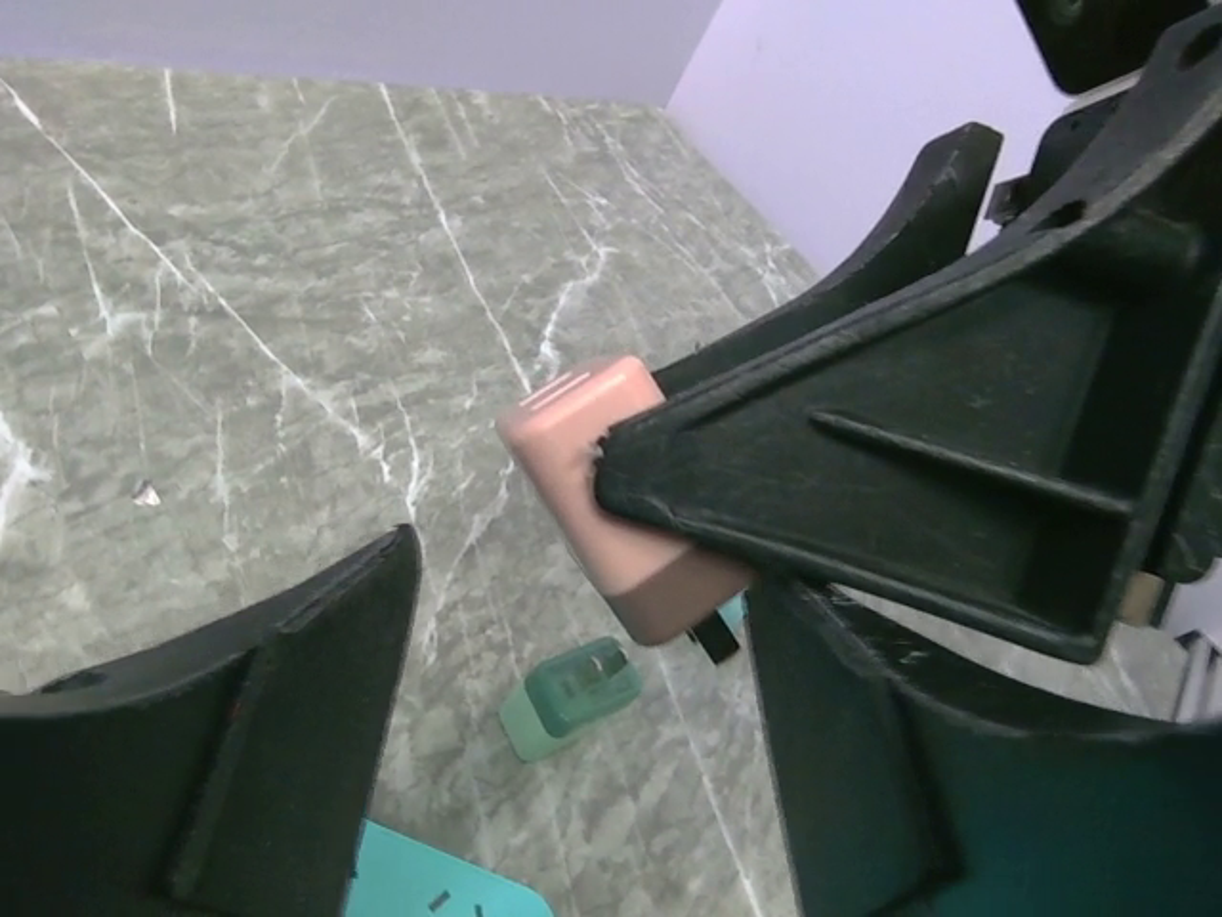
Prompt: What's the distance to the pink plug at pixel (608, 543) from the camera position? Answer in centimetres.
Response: ~11.8 centimetres

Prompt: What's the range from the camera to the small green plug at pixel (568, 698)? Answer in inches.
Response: ~10.6 inches

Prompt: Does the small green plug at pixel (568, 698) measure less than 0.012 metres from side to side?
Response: no

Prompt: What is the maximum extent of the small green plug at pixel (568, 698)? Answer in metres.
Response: ~0.057 metres

